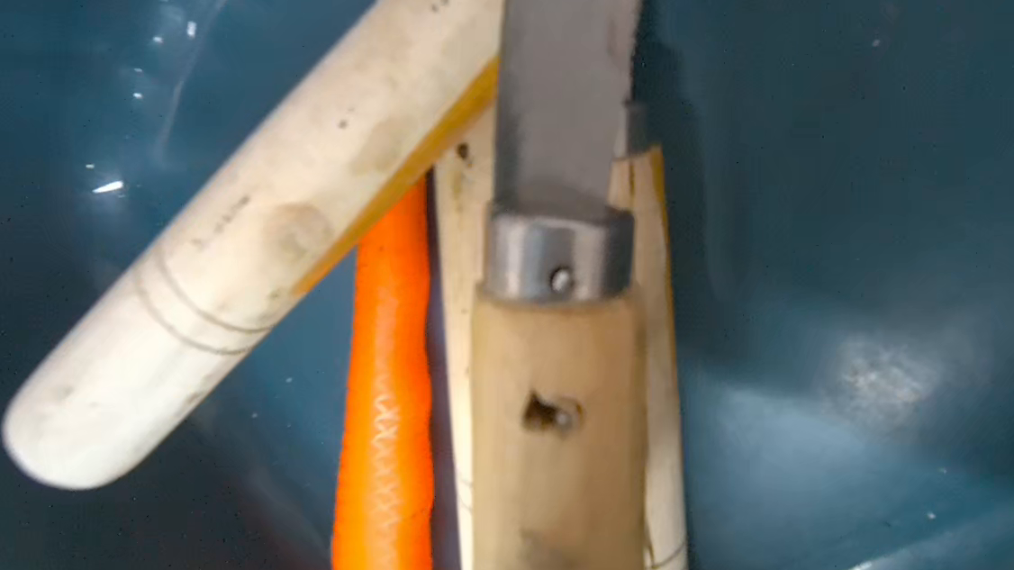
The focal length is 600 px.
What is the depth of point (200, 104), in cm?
15.7
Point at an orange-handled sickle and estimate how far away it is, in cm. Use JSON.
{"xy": [384, 493], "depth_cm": 15.3}
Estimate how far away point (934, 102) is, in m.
0.097
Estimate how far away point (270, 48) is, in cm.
14.3
